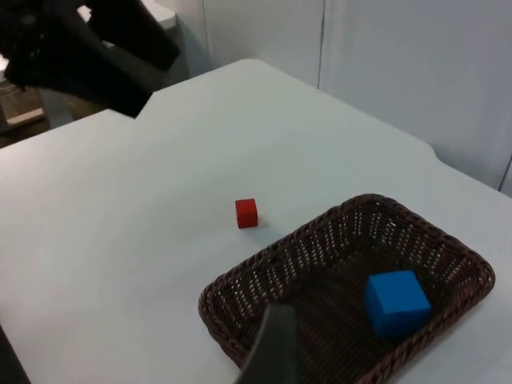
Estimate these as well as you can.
Verify: width of the red block @ <246, 207> > 0.7 inches?
Yes.
Between the small blue block @ <397, 304> and the basket, which is further from where the shot was taken? Answer in a sentence.
Of the basket and the small blue block @ <397, 304>, the more remote from the camera is the basket.
Quick one: depth of the red block @ <246, 207>? No need to be exact. Answer in a sentence.
The image puts the red block @ <246, 207> at a depth of 27 inches.
